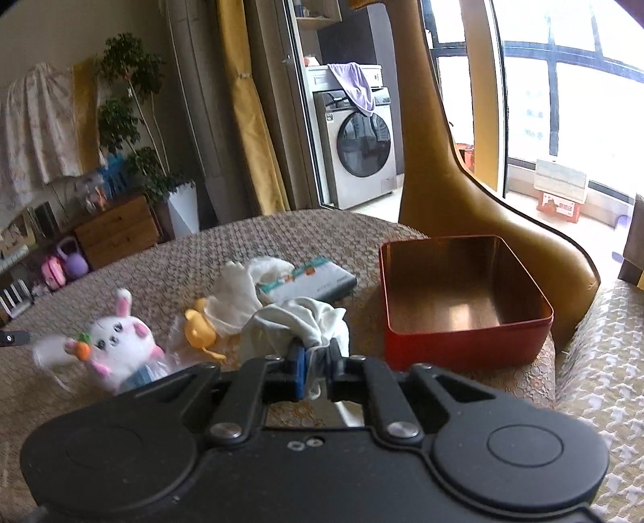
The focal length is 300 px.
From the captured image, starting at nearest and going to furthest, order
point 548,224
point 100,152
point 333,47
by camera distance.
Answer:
point 548,224 < point 100,152 < point 333,47

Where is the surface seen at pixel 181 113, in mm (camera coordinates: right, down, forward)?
(-849, -1013, 1549)

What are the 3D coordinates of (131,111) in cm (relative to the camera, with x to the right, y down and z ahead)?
(-111.7, -98.6, 135.5)

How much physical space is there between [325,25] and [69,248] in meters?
2.453

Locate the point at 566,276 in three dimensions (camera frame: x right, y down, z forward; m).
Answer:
(0.532, 0.005, 0.474)

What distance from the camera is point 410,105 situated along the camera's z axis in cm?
68.3

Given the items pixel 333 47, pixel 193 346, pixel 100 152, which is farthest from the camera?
pixel 333 47

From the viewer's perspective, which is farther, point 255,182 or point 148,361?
point 255,182

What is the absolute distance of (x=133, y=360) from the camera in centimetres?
30.9

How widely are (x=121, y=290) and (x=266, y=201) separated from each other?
145.9 centimetres

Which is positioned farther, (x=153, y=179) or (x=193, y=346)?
(x=153, y=179)

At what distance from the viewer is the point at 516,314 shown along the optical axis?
1.011 feet

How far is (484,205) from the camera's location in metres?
0.642

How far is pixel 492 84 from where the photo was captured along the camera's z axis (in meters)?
0.634

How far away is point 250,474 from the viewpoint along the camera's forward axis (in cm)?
4.4

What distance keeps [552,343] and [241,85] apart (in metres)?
1.707

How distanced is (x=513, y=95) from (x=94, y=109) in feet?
9.542

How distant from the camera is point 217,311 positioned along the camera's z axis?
0.380 meters

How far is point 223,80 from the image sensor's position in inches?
55.38

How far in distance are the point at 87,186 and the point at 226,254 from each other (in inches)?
64.49

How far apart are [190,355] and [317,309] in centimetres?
27.4

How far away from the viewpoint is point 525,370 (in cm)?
25.0

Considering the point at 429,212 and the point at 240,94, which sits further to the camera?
the point at 240,94
